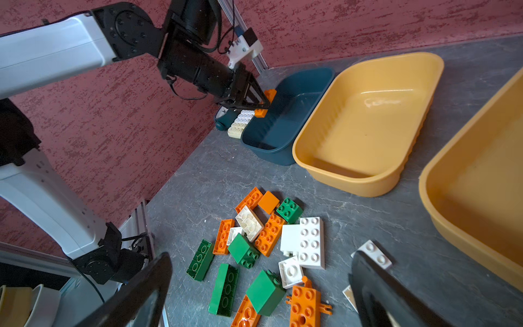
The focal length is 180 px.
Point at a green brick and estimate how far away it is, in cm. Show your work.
Position in the image: (220, 305)
Opposite edges: (214, 287), (235, 292)
Apparent size = sqrt((235 - 214)^2 + (292 - 287)^2) = 22 px
Actual size ≈ 3.7 cm
Depth = focal length * actual size / apparent size = 180 * 3.7 / 22 = 30.3 cm
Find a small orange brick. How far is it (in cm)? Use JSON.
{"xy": [251, 200], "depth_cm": 39.1}
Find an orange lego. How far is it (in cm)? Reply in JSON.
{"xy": [220, 244], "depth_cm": 36.9}
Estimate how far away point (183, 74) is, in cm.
31.3
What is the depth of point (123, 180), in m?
0.662
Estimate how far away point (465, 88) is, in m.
0.288
